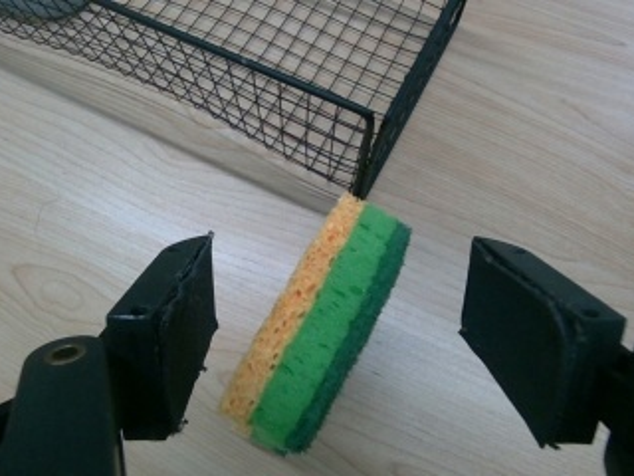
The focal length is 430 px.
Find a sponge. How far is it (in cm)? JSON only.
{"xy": [314, 334], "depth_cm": 11.4}
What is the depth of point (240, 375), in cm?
11.3
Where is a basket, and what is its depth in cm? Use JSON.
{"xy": [316, 68], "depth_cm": 26.7}
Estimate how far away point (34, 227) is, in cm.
23.8
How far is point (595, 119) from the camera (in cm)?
24.9
